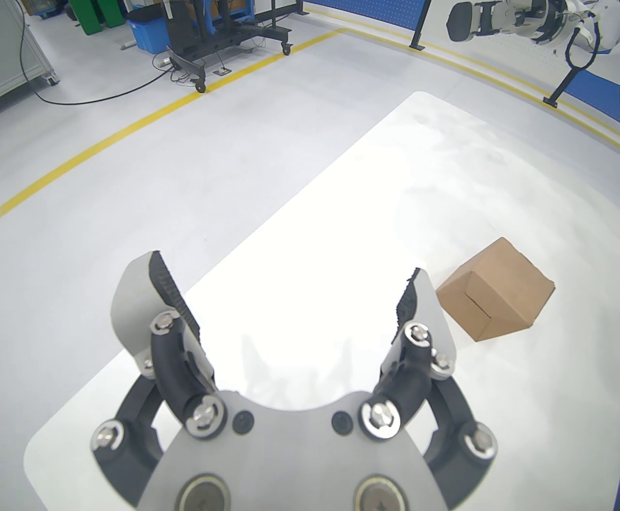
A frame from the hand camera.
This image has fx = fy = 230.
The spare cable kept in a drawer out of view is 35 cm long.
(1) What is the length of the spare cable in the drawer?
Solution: 35 cm
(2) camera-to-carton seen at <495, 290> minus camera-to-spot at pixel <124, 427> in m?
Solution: 0.173
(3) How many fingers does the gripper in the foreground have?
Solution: The gripper has two fingers.
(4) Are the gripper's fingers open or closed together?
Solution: The gripper's fingers are open, with a wide gap between them.
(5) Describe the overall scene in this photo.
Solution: A gripper reaches over a white, round-cornered surface with a brown cardboard item on its right side. Beyond it is a pale grey floor marked with yellow lines, with wheeled equipment and coloured containers at the upper left. Part of another robotic device is visible at the upper right.
